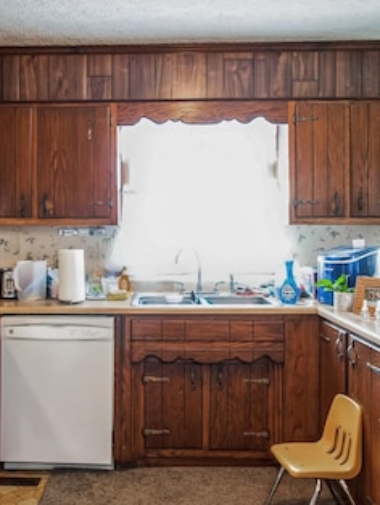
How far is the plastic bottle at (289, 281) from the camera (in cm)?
306.1
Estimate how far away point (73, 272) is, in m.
3.014
